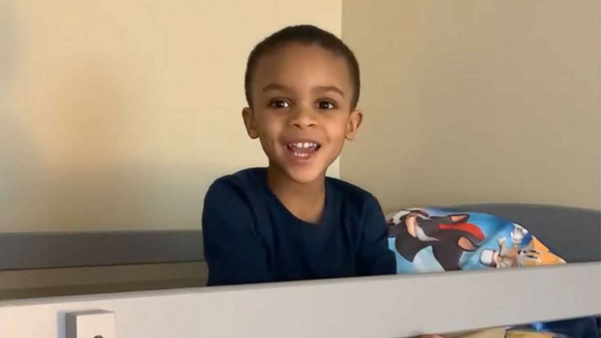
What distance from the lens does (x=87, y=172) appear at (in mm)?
1385

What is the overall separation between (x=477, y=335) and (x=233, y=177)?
1.00ft

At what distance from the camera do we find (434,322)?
0.70m

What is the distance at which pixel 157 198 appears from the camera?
147 centimetres

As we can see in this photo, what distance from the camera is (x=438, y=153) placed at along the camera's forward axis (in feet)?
4.69

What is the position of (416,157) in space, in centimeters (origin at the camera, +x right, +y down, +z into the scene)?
(21, -2, 148)

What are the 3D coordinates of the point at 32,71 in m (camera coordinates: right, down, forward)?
(-0.42, -0.15, 1.32)

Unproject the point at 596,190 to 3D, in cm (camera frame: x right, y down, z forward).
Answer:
(42, 3, 118)

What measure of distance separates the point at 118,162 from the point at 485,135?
0.61 m

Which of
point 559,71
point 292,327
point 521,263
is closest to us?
point 292,327

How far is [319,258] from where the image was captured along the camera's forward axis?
91cm

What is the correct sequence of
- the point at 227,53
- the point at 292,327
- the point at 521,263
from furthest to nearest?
the point at 227,53 → the point at 521,263 → the point at 292,327

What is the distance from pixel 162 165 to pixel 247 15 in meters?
0.34

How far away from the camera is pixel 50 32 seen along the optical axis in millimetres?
1340

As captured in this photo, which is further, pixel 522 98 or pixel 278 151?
pixel 522 98

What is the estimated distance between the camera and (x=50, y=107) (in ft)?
4.39

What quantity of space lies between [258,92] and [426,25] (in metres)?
0.70

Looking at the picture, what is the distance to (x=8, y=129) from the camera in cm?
130

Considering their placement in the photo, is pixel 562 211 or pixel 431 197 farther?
pixel 431 197

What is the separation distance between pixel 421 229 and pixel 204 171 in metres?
0.57

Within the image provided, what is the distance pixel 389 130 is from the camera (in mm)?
1550

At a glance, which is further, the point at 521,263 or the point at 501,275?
the point at 521,263

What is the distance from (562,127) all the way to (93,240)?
0.70m
